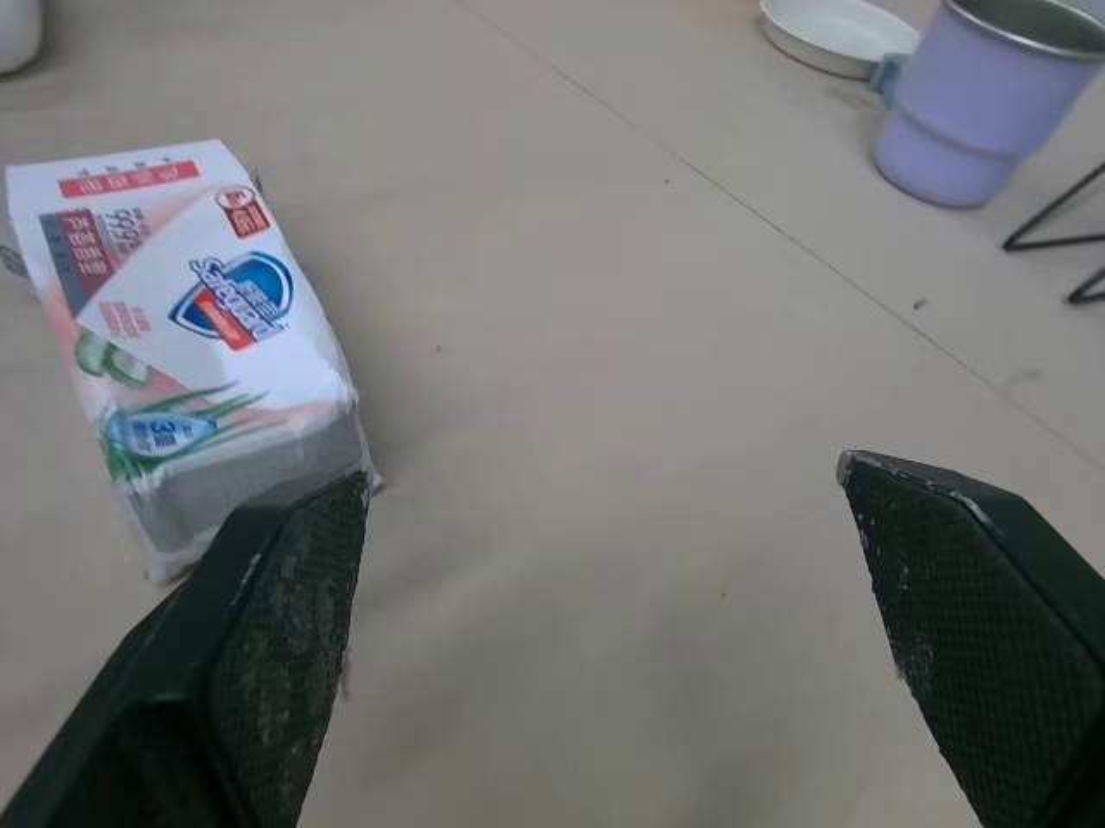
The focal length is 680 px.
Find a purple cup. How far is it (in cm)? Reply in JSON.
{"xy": [998, 68], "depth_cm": 27.5}
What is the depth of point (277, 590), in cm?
6.7
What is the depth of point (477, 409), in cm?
19.7
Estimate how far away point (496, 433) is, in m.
0.193
